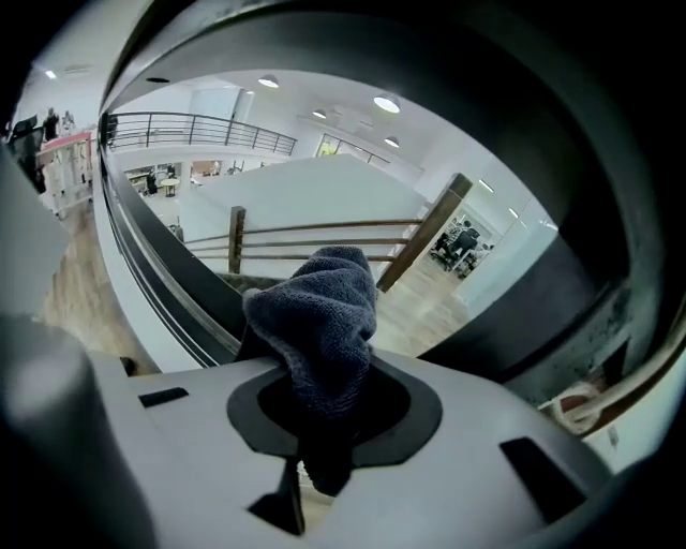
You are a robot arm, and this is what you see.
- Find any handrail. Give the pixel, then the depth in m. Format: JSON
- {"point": [427, 233], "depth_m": 1.21}
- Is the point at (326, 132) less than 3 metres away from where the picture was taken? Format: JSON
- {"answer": false}
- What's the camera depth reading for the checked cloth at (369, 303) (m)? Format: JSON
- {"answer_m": null}
